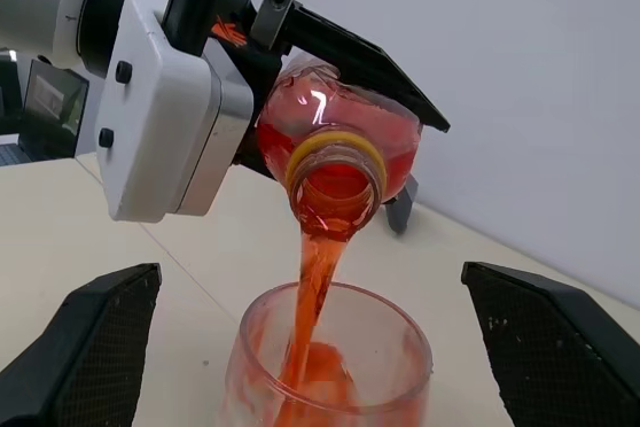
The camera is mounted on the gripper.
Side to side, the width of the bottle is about 5.6cm.
